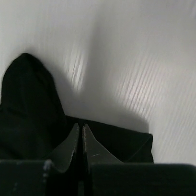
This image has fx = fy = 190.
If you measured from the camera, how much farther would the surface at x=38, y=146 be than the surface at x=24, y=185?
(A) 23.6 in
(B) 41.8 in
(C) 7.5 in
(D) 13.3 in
C
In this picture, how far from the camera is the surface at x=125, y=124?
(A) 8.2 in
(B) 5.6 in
A
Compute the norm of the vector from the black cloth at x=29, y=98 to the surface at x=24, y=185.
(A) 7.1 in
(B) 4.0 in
A
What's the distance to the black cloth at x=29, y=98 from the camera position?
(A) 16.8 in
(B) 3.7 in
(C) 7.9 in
C
